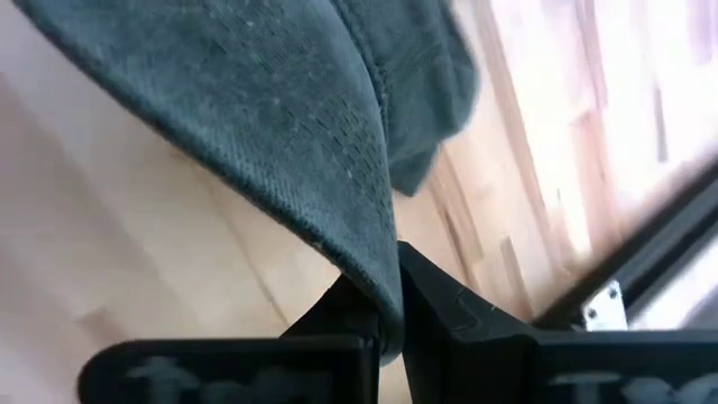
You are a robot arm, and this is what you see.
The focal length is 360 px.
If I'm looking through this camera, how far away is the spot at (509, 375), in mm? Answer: 41
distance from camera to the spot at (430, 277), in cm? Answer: 8.0
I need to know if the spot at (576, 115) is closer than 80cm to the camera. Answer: yes
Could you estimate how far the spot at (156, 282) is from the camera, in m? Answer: 0.196
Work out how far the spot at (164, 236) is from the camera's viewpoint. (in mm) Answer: 194
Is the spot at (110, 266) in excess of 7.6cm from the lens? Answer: yes
